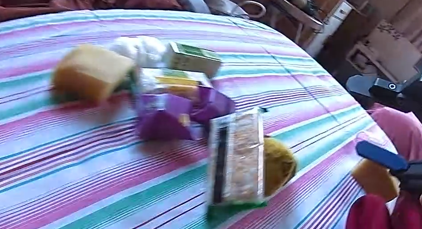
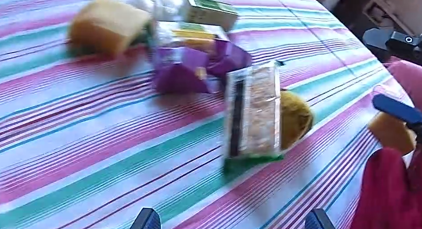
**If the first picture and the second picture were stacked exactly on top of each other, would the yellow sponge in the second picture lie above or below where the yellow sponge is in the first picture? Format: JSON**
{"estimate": "above"}

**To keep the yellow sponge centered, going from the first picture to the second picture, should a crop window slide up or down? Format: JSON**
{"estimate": "up"}

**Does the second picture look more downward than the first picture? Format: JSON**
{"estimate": "yes"}

